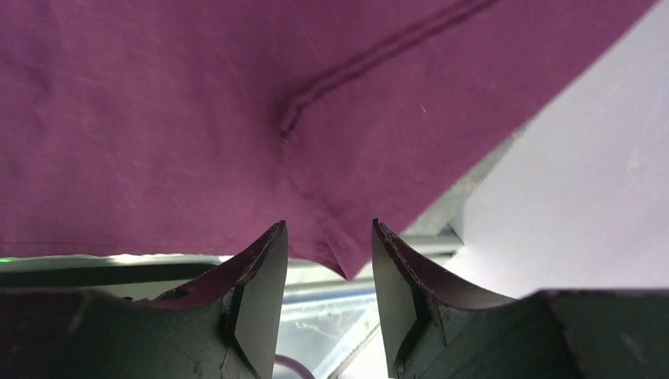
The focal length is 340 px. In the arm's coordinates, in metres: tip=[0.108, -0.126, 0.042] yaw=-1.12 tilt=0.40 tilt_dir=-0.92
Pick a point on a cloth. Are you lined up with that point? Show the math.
Cloth: at (210, 118)
Going straight down, the gripper lands at: (303, 177)
Offset right in the picture: about -0.035 m
Offset up in the picture: about 0.046 m
Picture right, in the arm's axes = (cos(yaw), sin(yaw)) = (cos(-1.12), sin(-1.12)) = (0.436, -0.900)
Picture up, in the arm's axes = (-sin(yaw), cos(yaw)) = (0.900, 0.436)
Move = offset right * picture right + offset up * picture up = -0.035 * (0.436, -0.900) + 0.046 * (0.900, 0.436) = (0.026, 0.052) m
Target = tip + move = (0.108, -0.126) + (0.026, 0.052) = (0.134, -0.074) m
Distance to move = sqrt(0.026^2 + 0.052^2) = 0.058 m
Lined up (within 0.02 m)? 0.058 >= 0.02, so no
